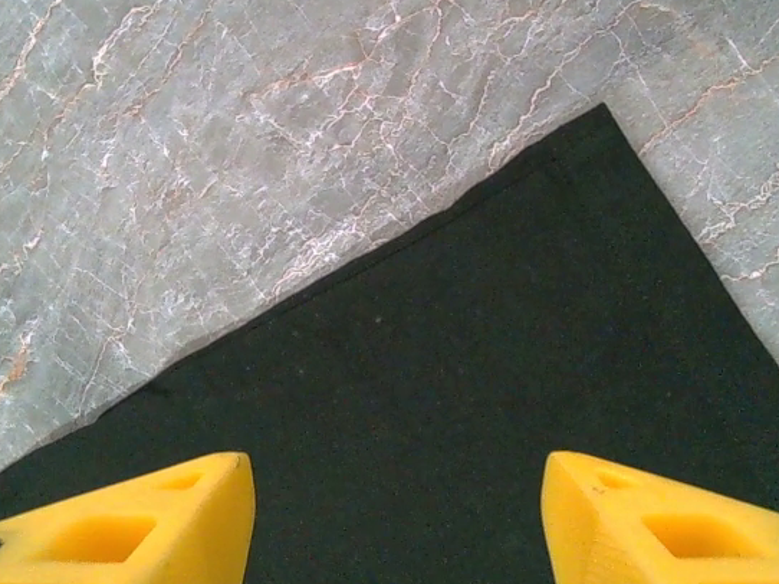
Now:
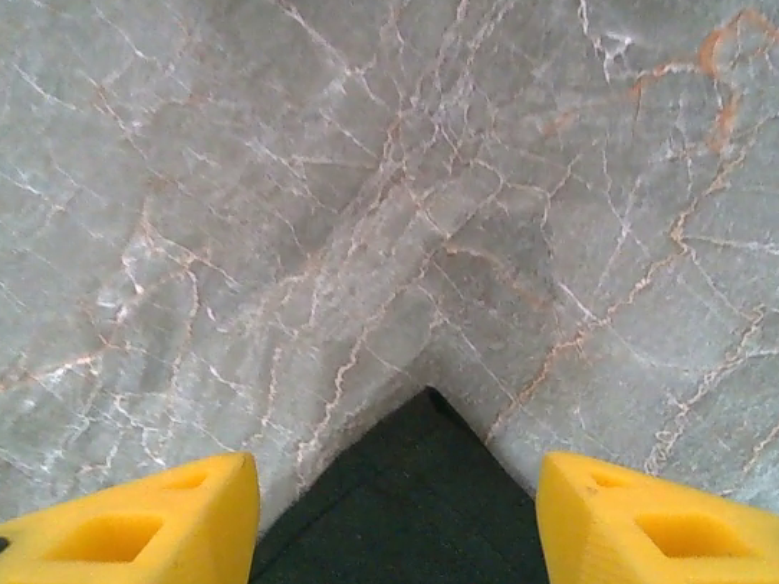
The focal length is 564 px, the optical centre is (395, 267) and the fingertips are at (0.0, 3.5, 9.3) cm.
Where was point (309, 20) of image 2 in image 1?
out of view
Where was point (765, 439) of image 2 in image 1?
out of view
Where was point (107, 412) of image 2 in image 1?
[358, 107]
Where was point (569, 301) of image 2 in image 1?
[732, 52]
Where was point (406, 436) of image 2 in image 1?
[582, 130]
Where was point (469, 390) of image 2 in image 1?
[633, 115]
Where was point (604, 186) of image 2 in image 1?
out of view
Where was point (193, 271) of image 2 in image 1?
[440, 7]
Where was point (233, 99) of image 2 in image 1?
out of view
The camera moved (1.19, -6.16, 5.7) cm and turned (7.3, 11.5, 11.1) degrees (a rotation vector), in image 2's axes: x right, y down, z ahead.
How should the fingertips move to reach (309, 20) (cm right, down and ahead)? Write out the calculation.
Match in image 1: out of view, so can't triangulate
Depth ≈ 13.3 cm
Right of the camera = (x - centre x) * depth / focal length = (309 - 395) * 13.3 / 564 = -2.0 cm
Down from the camera = (y - centre y) * depth / focal length = (20 - 267) * 13.3 / 564 = -5.8 cm
Offset = (right, down, depth) - fingertips = (-2.0, -5.8, 13.3) - (0.0, 3.5, 9.3) = (-2.0, -9.3, 4.0) cm
Between the fingers? no
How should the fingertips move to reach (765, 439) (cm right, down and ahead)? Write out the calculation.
Match in image 1: out of view, so can't triangulate
Depth ≈ 11.9 cm
Right of the camera = (x - centre x) * depth / focal length = (765 - 395) * 11.9 / 564 = 7.8 cm
Down from the camera = (y - centre y) * depth / focal length = (439 - 267) * 11.9 / 564 = 3.6 cm
Offset = (right, down, depth) - fingertips = (7.8, 3.6, 11.9) - (0.0, 3.5, 9.3) = (7.8, 0.1, 2.6) cm
Between the fingers? no
